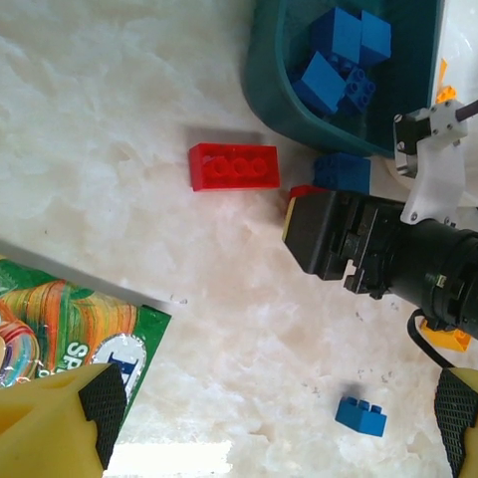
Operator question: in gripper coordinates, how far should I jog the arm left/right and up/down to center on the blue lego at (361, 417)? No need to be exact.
right by 3 in; down by 8 in
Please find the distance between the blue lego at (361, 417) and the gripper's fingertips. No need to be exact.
11 in
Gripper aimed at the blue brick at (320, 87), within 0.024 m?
no
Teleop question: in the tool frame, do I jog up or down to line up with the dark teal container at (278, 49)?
up
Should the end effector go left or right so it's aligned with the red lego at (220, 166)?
left
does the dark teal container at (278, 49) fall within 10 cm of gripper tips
no
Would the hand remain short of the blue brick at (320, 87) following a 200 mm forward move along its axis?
yes
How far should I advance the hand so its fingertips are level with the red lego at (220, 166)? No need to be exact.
8 in
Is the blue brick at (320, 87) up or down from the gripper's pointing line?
up
